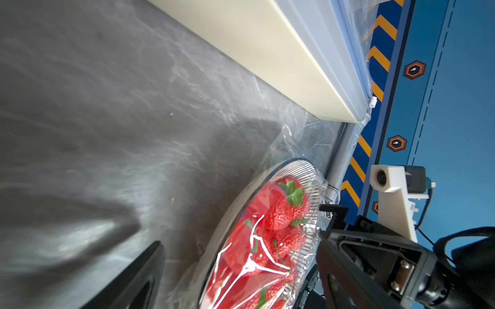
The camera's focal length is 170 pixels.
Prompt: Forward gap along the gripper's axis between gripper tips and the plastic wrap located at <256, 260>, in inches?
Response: 1.0 in

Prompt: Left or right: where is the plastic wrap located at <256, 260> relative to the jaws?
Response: right

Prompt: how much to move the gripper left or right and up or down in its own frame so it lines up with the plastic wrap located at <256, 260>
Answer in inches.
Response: right 0.5 in; down 1.8 in

